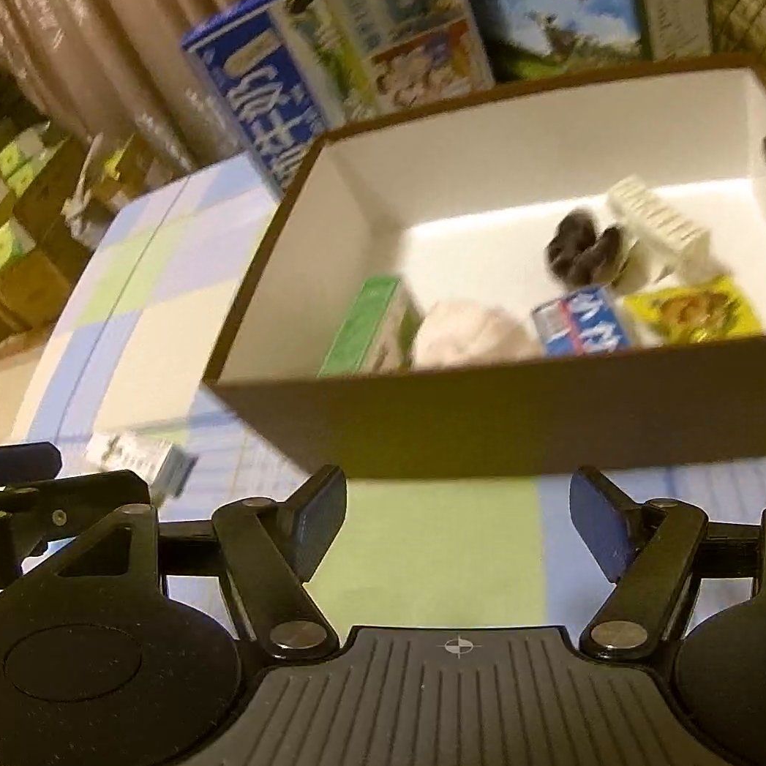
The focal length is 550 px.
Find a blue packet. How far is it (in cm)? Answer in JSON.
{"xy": [578, 325], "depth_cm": 32.4}
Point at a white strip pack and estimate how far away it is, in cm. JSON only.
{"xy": [661, 216], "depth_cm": 34.2}
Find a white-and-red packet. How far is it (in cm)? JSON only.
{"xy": [142, 454], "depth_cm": 38.9}
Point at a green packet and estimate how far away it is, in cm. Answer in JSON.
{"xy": [362, 325], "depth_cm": 34.5}
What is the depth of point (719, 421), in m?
0.240
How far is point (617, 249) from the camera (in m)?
0.348
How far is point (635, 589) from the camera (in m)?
0.067
